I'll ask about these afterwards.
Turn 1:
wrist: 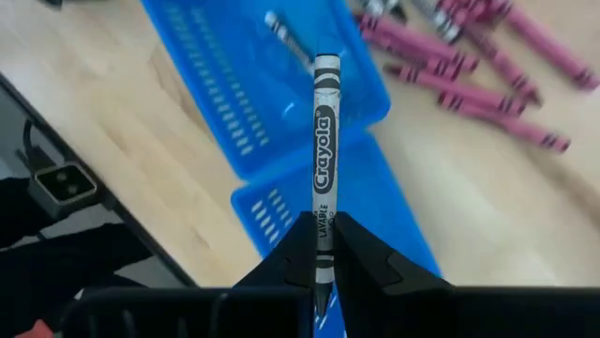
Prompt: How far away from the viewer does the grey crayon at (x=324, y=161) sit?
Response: 3.8 inches

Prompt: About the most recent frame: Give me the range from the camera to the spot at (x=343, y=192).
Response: 9.9 inches

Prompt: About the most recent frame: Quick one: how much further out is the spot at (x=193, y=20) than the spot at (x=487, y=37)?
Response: 1.6 inches

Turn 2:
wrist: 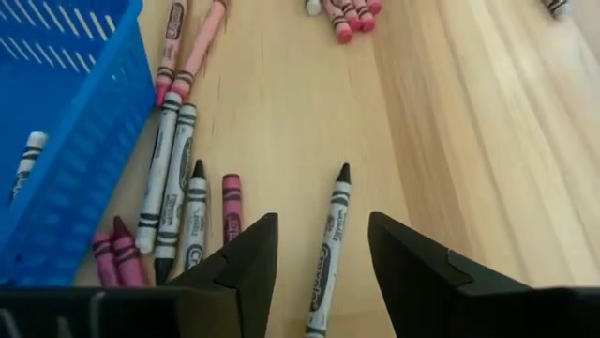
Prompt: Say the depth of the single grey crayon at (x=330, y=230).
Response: 5.6 inches

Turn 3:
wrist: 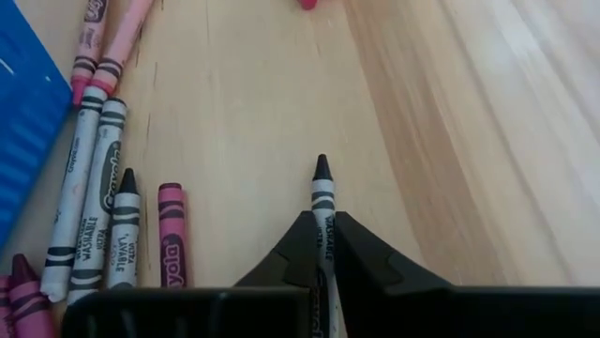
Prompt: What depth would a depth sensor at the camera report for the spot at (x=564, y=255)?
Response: 4.4 inches

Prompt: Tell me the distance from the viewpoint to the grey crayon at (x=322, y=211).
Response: 4.1 inches

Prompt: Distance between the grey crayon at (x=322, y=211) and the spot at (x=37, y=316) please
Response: 3.8 inches

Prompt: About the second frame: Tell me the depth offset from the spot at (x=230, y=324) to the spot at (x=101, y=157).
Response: 2.7 inches

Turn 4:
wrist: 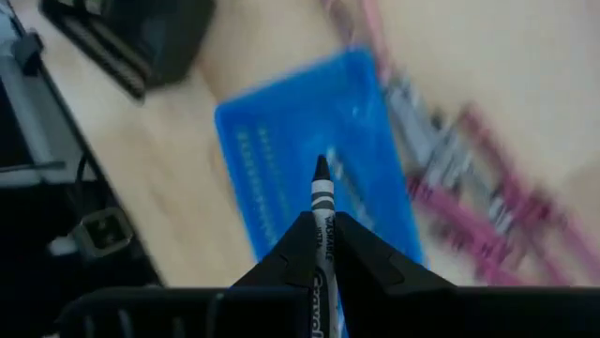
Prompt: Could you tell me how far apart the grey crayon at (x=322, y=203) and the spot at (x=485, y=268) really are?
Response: 6.4 inches

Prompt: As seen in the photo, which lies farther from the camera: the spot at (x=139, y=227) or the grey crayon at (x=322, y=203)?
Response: The spot at (x=139, y=227)

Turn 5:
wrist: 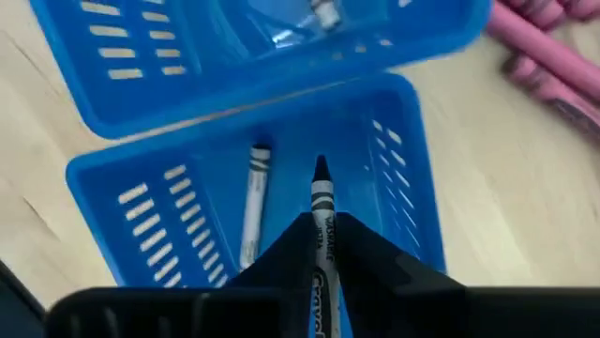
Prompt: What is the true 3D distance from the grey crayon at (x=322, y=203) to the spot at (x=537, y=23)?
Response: 3.9 inches

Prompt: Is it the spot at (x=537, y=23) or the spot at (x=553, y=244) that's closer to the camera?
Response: The spot at (x=537, y=23)

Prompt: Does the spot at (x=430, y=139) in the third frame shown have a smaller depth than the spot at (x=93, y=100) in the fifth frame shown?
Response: Nope

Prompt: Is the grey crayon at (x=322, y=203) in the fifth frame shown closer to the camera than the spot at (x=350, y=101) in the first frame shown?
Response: Yep

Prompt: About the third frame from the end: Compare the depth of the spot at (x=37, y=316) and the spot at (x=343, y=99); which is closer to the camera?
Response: The spot at (x=37, y=316)

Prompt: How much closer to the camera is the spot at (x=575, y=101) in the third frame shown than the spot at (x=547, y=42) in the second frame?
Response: 2.4 inches

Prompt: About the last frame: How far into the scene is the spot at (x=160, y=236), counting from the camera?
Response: 5.1 inches

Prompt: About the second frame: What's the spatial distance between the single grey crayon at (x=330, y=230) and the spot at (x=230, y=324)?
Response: 3.6 inches

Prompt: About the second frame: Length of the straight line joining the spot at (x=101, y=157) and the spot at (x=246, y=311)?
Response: 3.9 inches

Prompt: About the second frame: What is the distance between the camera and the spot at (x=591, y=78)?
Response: 7.4 inches

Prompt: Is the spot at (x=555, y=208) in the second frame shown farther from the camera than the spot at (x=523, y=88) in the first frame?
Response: Nope

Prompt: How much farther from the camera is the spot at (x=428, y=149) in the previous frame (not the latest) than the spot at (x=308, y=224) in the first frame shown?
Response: 4.4 inches

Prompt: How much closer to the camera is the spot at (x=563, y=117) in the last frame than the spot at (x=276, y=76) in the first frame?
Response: 4.8 inches

